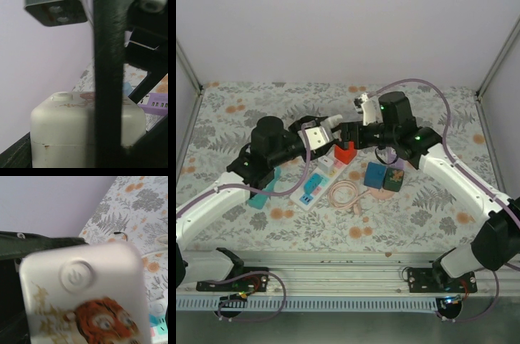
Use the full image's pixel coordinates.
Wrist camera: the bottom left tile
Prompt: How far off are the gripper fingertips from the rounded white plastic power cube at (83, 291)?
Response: The fingertips are 4 centimetres from the rounded white plastic power cube at (83, 291).

